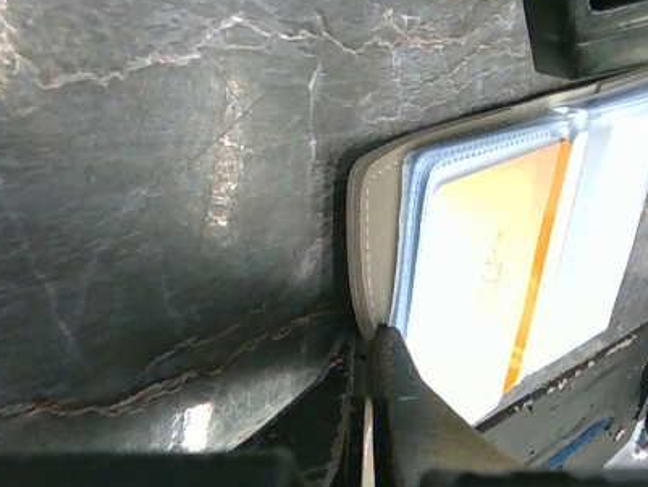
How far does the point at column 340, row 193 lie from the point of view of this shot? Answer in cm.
12.9 cm.
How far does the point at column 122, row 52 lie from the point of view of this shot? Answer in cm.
8.8 cm.
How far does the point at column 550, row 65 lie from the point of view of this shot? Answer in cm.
11.5 cm.
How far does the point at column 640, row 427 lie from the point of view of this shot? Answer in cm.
44.1 cm.
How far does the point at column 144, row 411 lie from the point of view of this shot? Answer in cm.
11.6 cm.
